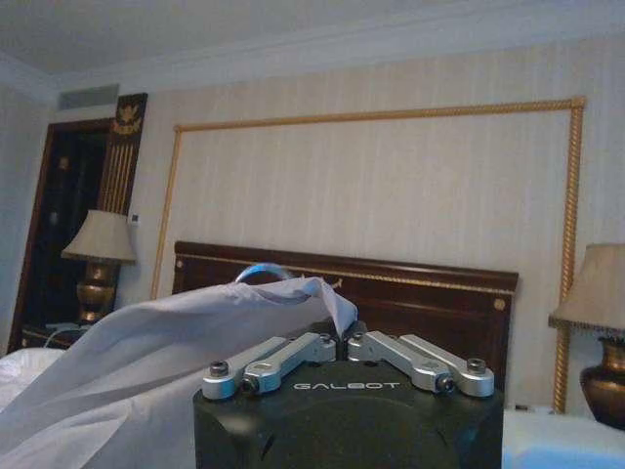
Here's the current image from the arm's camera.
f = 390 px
Say the depth of the surface at column 497, row 201. In feet, please.
Around 5.9 ft.

How far is the surface at column 32, row 106 from the surface at column 158, row 275? In feet, please.
6.7 ft or so.

Depth check: which is nearer the camera, the surface at column 47, row 193 or the surface at column 158, row 275?
It's the surface at column 158, row 275.

Check which of the surface at column 32, row 106 and the surface at column 325, row 103 is farther from the camera.
The surface at column 32, row 106, it's more distant.

Of the surface at column 146, row 276 and the surface at column 302, row 166, is the latter farther from the camera?
No

what is distance between the surface at column 302, row 166 and the surface at column 325, row 103
In feet, please.
About 1.3 ft.

Calculate the distance from the surface at column 497, row 201 to the surface at column 47, row 193. In feet, please.
About 11.4 ft apart.

